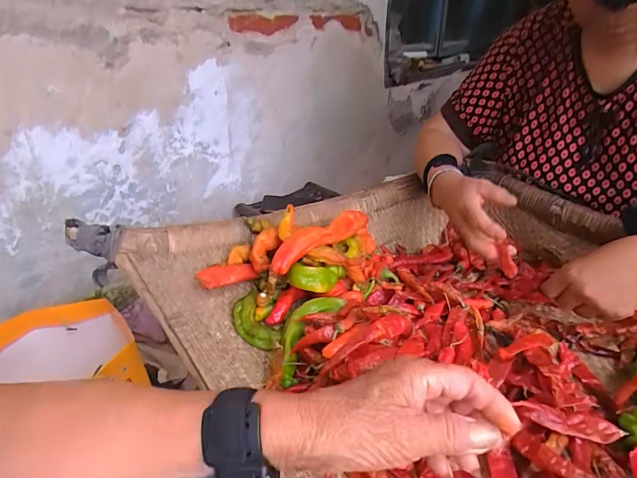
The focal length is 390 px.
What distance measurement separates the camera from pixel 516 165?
638 millimetres

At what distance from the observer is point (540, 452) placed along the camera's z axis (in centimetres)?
31.2

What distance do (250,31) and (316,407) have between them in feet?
2.804

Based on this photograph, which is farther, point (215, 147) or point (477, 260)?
point (215, 147)

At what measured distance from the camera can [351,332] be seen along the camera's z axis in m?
0.385

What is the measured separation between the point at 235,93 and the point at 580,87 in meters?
0.678

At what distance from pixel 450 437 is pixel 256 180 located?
2.894ft

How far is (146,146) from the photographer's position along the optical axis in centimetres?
79.6

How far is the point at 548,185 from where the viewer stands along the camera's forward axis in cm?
61.6

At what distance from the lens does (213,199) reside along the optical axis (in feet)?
3.125

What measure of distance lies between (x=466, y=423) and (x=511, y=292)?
1.013ft

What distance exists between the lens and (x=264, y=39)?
0.835 meters

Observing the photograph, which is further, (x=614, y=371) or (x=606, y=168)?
(x=606, y=168)

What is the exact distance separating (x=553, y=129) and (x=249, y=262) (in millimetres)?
502

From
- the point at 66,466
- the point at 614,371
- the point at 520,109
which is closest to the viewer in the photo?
the point at 66,466

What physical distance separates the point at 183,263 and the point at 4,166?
1.226 feet

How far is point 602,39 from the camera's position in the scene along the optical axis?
531mm

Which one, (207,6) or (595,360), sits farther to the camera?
(207,6)

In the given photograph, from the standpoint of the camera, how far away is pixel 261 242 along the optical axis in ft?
1.626

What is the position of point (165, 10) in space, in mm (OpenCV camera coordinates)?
(-295, -438, 745)

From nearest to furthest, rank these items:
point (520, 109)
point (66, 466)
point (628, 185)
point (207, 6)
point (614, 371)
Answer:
point (66, 466), point (614, 371), point (628, 185), point (520, 109), point (207, 6)

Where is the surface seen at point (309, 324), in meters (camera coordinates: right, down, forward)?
(-0.010, 0.093, 0.421)

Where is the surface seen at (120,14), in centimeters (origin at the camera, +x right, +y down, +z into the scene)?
(-37.8, -42.7, 73.8)
